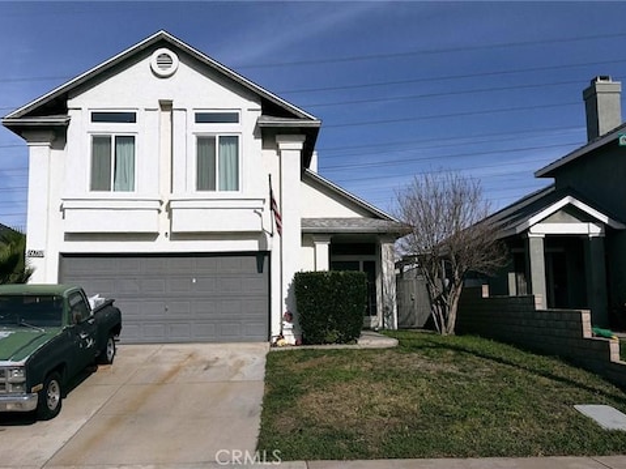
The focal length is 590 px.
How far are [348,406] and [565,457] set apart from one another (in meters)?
2.79

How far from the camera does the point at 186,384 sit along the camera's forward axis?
986 cm

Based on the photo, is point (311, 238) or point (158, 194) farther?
point (311, 238)

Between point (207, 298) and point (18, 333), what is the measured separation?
583cm

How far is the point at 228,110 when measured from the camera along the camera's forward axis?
14071mm

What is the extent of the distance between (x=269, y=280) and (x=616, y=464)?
28.2 feet

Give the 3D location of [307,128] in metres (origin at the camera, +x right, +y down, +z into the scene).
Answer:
(-0.13, -2.54, 14.14)

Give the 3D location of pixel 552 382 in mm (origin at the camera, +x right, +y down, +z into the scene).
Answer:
(3790, 2346, 9547)

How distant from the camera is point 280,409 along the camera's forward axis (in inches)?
327

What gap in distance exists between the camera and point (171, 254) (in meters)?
13.7

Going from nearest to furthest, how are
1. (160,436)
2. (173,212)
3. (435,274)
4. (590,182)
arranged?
(160,436) < (173,212) < (435,274) < (590,182)

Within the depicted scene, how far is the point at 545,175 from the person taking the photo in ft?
73.9

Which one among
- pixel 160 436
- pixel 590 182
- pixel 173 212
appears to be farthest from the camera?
pixel 590 182

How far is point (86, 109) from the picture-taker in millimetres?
13692

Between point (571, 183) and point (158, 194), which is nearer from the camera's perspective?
point (158, 194)

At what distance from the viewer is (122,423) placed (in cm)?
781

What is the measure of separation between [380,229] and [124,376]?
8.46 m

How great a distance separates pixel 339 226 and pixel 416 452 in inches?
396

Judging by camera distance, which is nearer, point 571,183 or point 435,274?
point 435,274

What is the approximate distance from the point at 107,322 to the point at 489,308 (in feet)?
29.2

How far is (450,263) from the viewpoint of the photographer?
16.1 metres

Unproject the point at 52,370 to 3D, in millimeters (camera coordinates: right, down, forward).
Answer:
(-3606, 1885, 7984)

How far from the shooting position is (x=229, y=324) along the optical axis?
13.7 m
